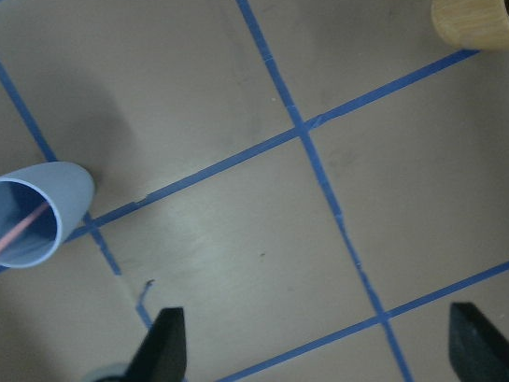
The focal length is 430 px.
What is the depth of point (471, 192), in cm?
46.5
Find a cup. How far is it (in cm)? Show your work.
Position in the image: (63, 185)
Edges: (37, 164), (37, 263)
Span in the image = 263 - 164 = 99 px
Real span: about 8.7 cm
Depth = focal length * real span / span in the image = 430 * 8.7 / 99 = 37.8 cm
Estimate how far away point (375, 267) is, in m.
0.483
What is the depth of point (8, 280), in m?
0.478
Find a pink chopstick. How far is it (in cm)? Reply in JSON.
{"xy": [5, 241], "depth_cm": 36.4}
